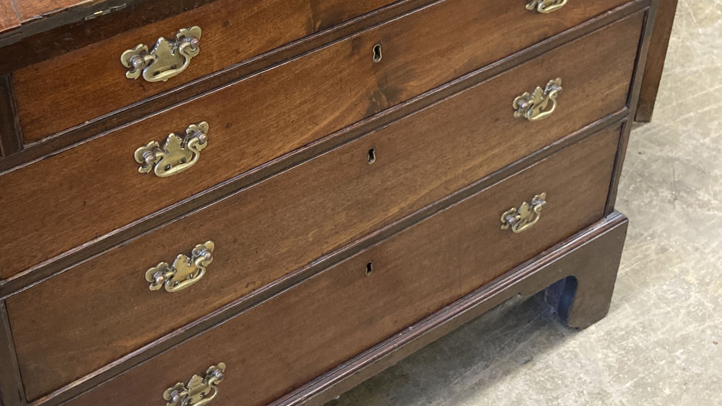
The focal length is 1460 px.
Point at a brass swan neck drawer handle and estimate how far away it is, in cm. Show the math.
Pixel: (162, 56)
Opposite edges: (125, 73), (200, 41)
Span in pixels = sqrt((200 - 125)^2 + (73 - 41)^2) = 82 px
Physical span: about 8.5 cm
Distance from the camera = focal length * physical span / span in pixels = 1460 * 8.5 / 82 = 151.3 cm
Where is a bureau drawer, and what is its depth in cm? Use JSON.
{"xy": [300, 100], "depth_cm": 168.1}
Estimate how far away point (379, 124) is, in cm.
178.5
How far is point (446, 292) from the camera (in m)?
2.054
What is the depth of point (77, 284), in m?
1.601
